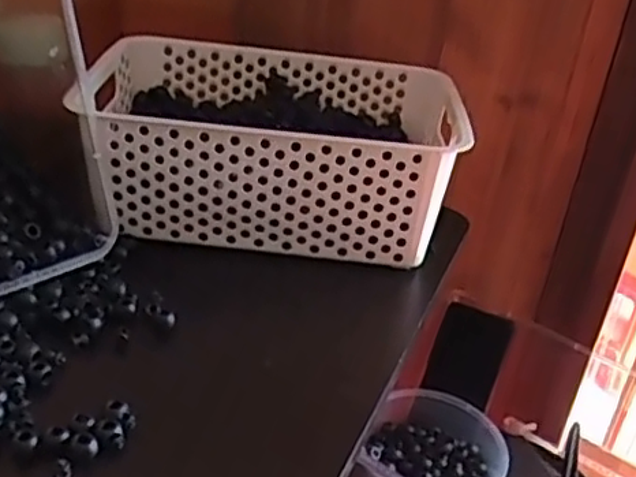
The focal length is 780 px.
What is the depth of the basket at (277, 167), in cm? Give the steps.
Opposite edges: (91, 95), (475, 136)
Real span ≈ 33.3 cm
Apparent span = √((475 - 91)² + (136 - 95)²) = 386 px
Distance from the camera = focal length × real span / apparent span = 780 × 33.3 / 386 = 67.3 cm
